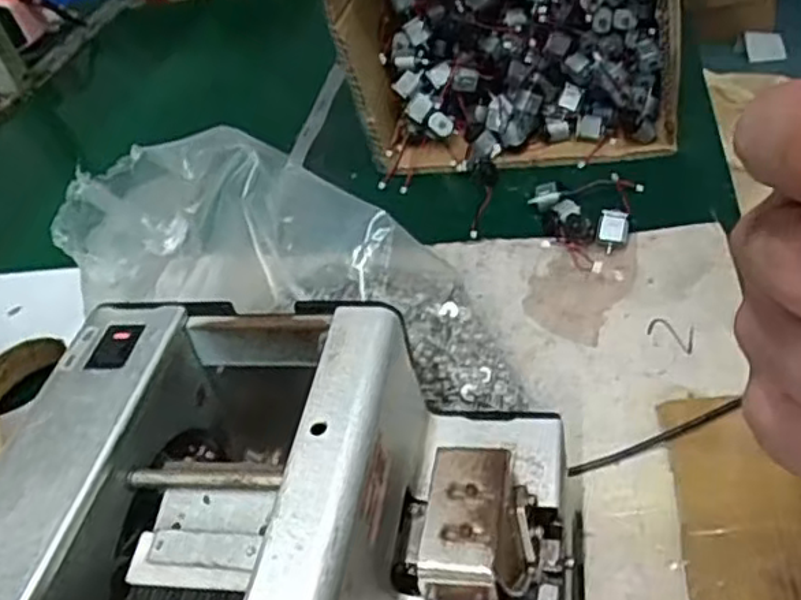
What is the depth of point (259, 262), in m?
0.33
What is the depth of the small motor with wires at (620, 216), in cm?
50.8
